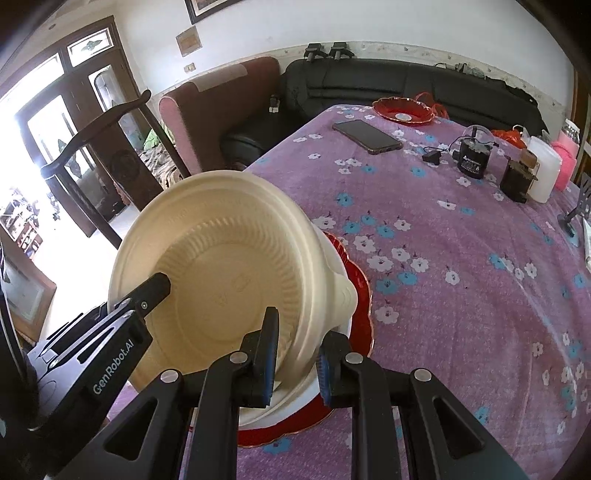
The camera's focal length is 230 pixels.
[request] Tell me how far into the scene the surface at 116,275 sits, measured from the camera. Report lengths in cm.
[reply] ~12.2cm
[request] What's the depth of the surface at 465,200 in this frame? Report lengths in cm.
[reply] ~25.5cm
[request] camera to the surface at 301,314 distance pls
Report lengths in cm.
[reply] ~9.4cm
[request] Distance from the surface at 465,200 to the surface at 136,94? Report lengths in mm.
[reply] ~3452mm
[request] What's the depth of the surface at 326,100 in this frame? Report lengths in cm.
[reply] ~119.2cm
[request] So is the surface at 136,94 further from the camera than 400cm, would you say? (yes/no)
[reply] no
